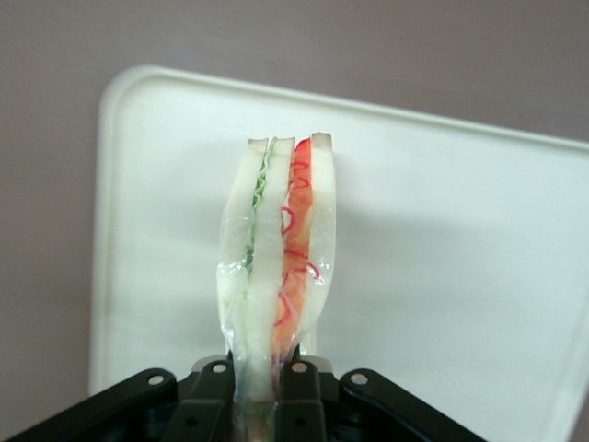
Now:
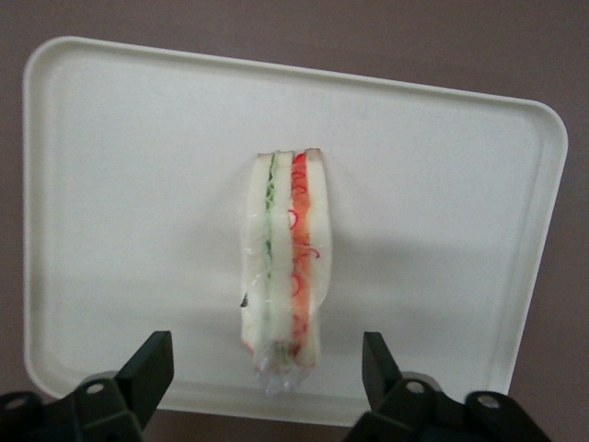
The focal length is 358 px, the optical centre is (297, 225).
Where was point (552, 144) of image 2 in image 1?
out of view
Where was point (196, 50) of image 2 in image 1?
[287, 84]
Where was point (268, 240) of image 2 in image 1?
moved
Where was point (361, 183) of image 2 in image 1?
[444, 225]
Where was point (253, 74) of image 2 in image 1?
[345, 111]
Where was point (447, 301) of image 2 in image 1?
[517, 341]
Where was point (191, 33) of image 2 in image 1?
[283, 66]
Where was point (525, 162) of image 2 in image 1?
out of view
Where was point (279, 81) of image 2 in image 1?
[371, 120]
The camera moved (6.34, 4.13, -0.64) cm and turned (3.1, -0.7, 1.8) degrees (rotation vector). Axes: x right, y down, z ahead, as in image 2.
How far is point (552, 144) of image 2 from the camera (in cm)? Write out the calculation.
Same point in image 1: out of view, so can't triangulate
Depth by eye ≈ 26.3 cm
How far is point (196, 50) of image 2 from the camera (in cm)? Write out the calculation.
Same point in image 1: (287, 84)
Lens distortion: small
Corrected for the turn = (287, 84) rotated by (-3.1, 0.7, -1.8) degrees = (287, 106)
Shift in x = 287 - 196 = 91 px
Pixels from centre = 287 - 297 = -10 px
Depth = (focal length × move right - pixels from centre × move ahead) / shift = (358 × 6.34 - (-10) × (-0.64)) / 91 = (2269.72 - 6.4) / 91 = 2263.32 / 91 = 24.9 cm
